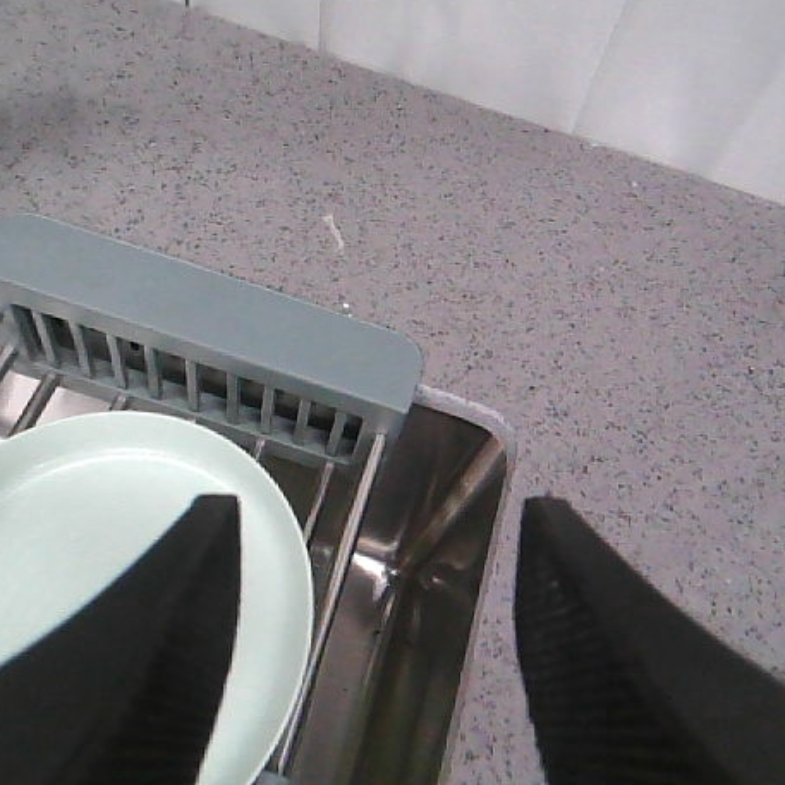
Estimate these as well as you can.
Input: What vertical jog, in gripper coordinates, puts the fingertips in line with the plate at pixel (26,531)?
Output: Shift 13.2 cm down.
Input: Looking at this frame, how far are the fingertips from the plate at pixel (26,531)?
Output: Looks like 29.0 cm.
